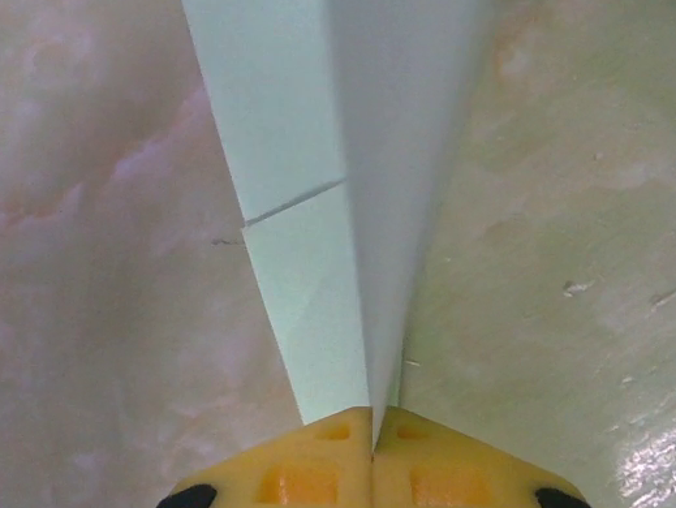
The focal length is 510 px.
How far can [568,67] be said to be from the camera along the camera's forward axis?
100mm

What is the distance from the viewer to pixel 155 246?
0.13m

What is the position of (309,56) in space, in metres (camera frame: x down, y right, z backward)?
(-0.045, -0.006, -0.115)

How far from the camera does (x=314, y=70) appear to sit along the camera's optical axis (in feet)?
0.38

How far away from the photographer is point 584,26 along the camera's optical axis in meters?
0.10

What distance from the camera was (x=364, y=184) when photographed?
109mm

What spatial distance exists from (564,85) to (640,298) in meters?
0.04

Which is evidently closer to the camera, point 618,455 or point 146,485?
point 618,455

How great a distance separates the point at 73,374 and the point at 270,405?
53mm

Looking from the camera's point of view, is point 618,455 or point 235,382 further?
point 235,382

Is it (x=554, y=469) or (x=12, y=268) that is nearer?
(x=554, y=469)

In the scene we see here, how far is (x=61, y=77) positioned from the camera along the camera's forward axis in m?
0.14

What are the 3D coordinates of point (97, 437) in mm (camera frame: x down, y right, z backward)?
(45, -59, -129)

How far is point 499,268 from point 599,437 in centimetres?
3.8

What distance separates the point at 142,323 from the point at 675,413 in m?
0.12

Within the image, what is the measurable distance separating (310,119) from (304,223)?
2.3 cm

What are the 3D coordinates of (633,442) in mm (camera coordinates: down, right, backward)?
(36, 57, -96)

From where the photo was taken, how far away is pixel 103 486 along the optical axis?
0.13m

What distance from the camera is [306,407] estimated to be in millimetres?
114

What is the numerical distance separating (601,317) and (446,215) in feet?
0.12

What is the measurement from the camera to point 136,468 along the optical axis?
0.414 ft
